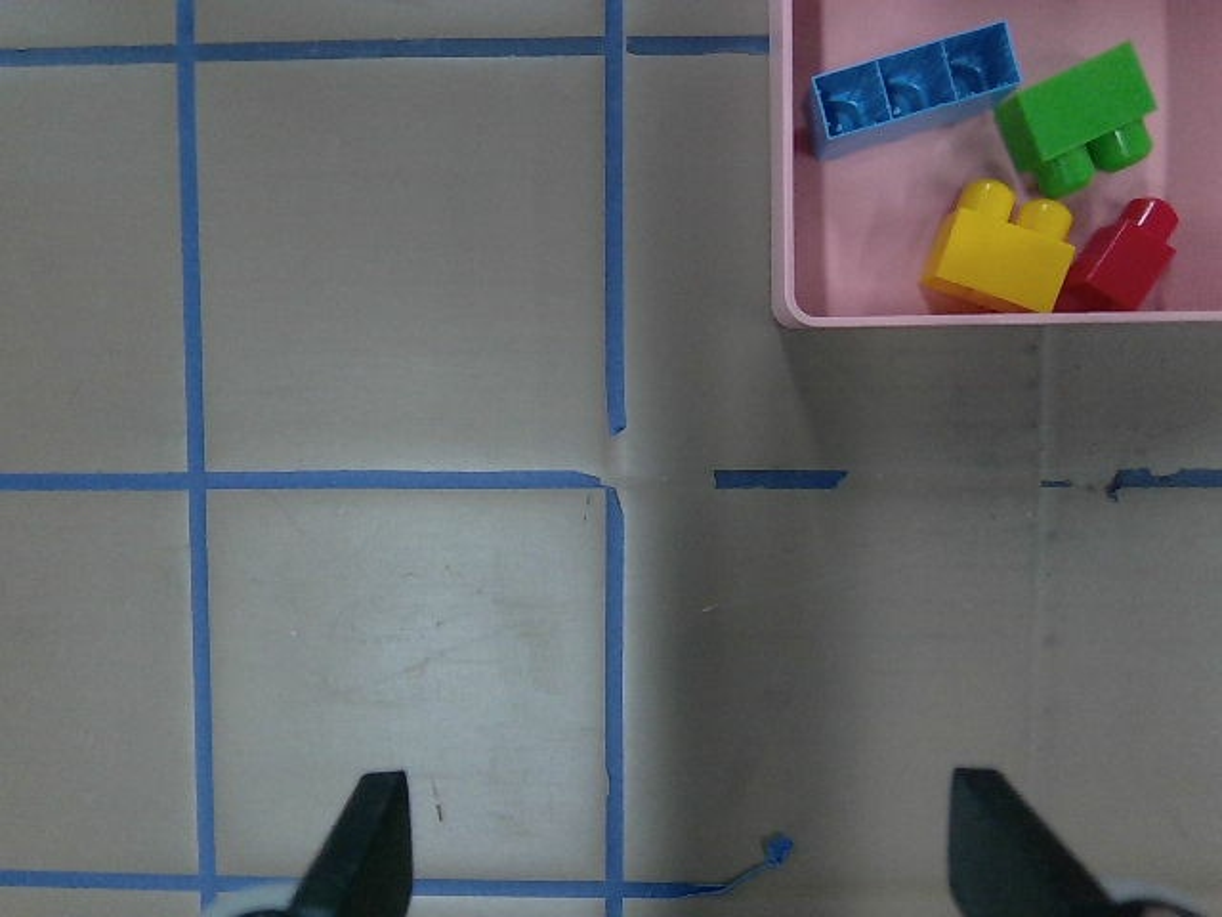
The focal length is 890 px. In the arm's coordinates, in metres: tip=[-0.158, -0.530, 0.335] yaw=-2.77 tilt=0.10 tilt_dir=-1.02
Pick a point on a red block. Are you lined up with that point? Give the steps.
Red block: at (1127, 256)
Where the gripper would land: (654, 555)
Gap right in the image ≈ 0.245 m
Gap up in the image ≈ 0.153 m
Image right, in the arm's axes = (cos(yaw), sin(yaw)) = (cos(-2.77), sin(-2.77)) = (-0.932, -0.363)
Image up, in the arm's axes = (-sin(yaw), cos(yaw)) = (0.363, -0.932)
Move = gap right × image right + gap up × image up = 0.245 × (-0.932, -0.363) + 0.153 × (0.363, -0.932) = (-0.173, -0.232) m
New position = tip + move = (-0.158, -0.530) + (-0.173, -0.232) = (-0.331, -0.762) m
Distance to move = √((-0.173)² + (-0.232)²) = 0.289 m
Lined up (within 0.02 m)? 0.289 ≥ 0.02, so no
